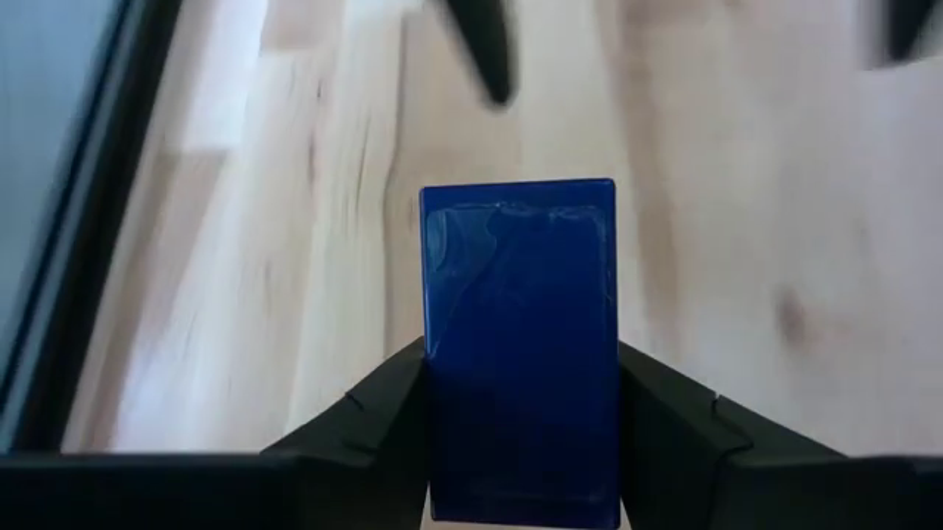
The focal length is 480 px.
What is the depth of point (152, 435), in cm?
18.6
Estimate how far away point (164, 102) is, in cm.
23.7
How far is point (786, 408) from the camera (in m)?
0.15
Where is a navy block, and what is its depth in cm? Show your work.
Location: (519, 346)
Edge pixels: (425, 358), (616, 353)
Size in pixels = √((616 - 425)² + (358 - 353)²) = 191 px
Actual size ≈ 3.3 cm
Distance from the camera = focal length · actual size / size in pixels = 480 · 3.3 / 191 = 8.3 cm
